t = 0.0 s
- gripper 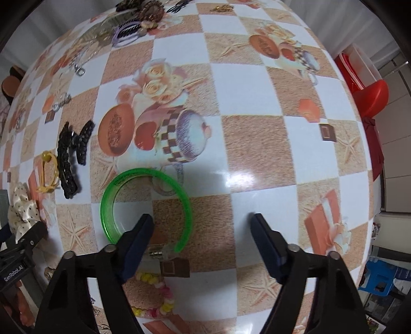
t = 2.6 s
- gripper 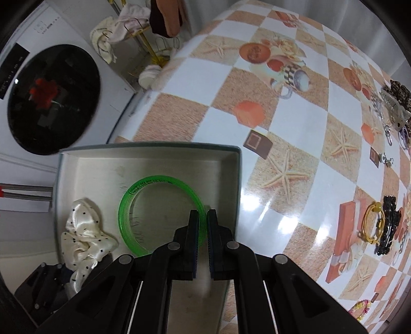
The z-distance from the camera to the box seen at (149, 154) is 5in.
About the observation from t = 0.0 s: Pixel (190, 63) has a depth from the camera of 5in.
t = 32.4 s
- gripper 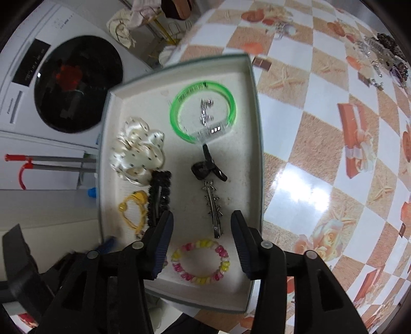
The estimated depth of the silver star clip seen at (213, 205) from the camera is 7in.
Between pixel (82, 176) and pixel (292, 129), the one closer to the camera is pixel (292, 129).
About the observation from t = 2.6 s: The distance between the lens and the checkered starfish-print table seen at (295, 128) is 5in.
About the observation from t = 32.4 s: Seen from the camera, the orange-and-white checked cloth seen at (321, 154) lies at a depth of 5in.
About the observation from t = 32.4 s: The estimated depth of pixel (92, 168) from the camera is 23in.
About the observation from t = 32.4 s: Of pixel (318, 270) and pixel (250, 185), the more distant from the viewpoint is pixel (250, 185).
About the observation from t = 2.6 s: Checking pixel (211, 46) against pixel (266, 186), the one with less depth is pixel (266, 186).
